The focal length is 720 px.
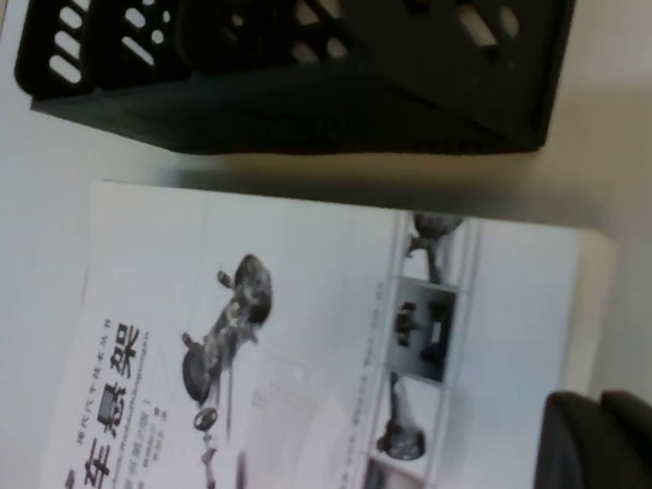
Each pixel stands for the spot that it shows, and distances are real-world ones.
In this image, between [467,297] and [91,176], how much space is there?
38.8 cm

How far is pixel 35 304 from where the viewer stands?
1.795 feet

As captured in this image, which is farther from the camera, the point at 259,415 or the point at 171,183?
the point at 171,183

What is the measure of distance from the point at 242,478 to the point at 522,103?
0.499ft

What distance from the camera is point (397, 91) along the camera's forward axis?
0.208 metres

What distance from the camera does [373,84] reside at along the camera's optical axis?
207 mm

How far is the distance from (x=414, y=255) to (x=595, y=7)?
11.2cm

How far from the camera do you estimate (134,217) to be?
0.320 meters

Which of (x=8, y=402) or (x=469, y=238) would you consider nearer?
(x=469, y=238)

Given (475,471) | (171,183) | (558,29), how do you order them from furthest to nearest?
(171,183) → (558,29) → (475,471)

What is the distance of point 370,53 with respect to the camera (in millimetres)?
193

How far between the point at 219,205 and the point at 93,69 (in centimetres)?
12.3

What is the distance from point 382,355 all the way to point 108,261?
0.555ft

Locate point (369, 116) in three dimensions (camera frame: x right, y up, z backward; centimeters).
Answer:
(1.4, 4.3, -24.4)

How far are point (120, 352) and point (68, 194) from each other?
0.883ft

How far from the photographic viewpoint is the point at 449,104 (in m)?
0.215

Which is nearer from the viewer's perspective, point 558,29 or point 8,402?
point 558,29

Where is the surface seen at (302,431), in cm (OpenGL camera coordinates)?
(-0.7, -5.7, -22.3)

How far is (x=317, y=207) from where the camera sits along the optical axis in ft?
0.795

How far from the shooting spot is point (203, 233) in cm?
28.1

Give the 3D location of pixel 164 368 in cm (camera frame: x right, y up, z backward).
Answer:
(-6.3, -4.9, -28.1)

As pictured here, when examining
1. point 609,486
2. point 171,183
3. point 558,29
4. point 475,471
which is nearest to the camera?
point 609,486

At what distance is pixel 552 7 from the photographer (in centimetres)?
24.6
